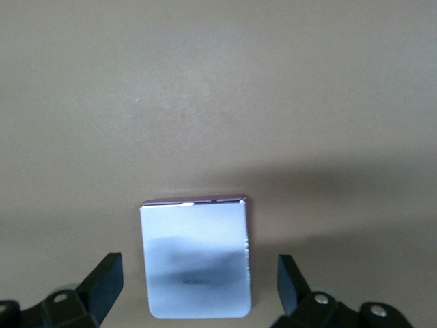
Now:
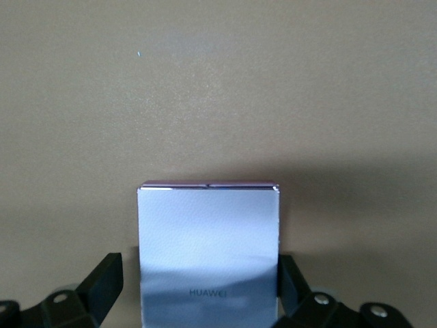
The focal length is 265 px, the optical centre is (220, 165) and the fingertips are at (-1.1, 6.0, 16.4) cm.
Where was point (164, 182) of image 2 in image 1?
[160, 200]
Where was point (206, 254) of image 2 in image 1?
[193, 253]
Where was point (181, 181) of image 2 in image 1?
[173, 199]
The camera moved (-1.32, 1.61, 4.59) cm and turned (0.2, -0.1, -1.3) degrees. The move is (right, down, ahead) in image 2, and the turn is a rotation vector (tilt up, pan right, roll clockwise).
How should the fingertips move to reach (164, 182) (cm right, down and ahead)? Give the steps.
Match in image 1: (160, 200)
Lens distortion: small
Without the rotation = (160, 200) rotated by (-0.2, 0.1, 1.3) degrees = (160, 200)
Disparity in y = 200 - 182 = 18 px
Pixels from centre = 200 - 165 = 35 px
Depth = (focal length × move down - pixels from centre × move ahead) / disparity = (265 × 1.61 - 35 × 4.59) / 18 = (426.65 - 160.65) / 18 = 266 / 18 = 14.8 cm
Right of the camera = (x - centre x) × depth / focal length = (164 - 220) × 14.8 / 265 = -3.1 cm
Down from the camera = (y - centre y) × depth / focal length = (182 - 165) × 14.8 / 265 = 0.9 cm
From the fingertips = (right, down, depth) - fingertips = (-3.1, 0.9, 14.8) - (-1.1, 6.0, 16.4) = (-2.0, -5.1, -1.6) cm
Between the fingers? no
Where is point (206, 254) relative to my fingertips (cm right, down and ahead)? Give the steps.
Match in image 1: (193, 253)
Lens distortion: small
Without the rotation = (193, 253) rotated by (-0.2, 0.1, 1.3) degrees = (191, 253)
Disparity in x = 191 - 206 = -15 px
Pixels from centre = 191 - 220 = -29 px
Depth = (focal length × move right - pixels from centre × move ahead) / disparity = (265 × (-1.32) - (-29) × 4.59) / (-15) = (-349.8 - (-133.11)) / (-15) = -216.69 / (-15) = 14.4 cm
Right of the camera = (x - centre x) × depth / focal length = (206 - 220) × 14.4 / 265 = -0.8 cm
Down from the camera = (y - centre y) × depth / focal length = (254 - 165) × 14.4 / 265 = 4.8 cm
From the fingertips = (right, down, depth) - fingertips = (-0.8, 4.8, 14.4) - (-1.1, 6.0, 16.4) = (0.3, -1.2, -2.0) cm
Between the fingers? maybe
